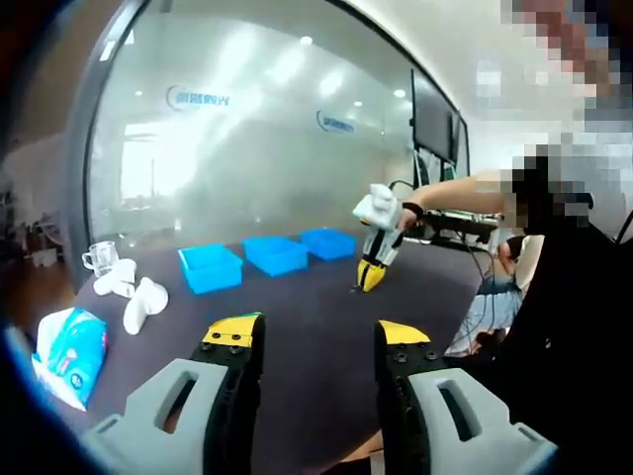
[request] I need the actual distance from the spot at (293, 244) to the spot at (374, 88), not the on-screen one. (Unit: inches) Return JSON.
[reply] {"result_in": 43.8}
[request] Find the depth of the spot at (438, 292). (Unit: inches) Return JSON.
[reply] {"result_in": 14.8}
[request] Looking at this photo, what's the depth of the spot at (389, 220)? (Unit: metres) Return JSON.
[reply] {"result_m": 0.361}
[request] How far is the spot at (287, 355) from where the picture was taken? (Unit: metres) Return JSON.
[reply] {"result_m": 0.219}
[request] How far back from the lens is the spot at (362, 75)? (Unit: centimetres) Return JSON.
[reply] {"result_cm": 98.0}
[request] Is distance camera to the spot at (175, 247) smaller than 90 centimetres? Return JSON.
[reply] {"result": true}
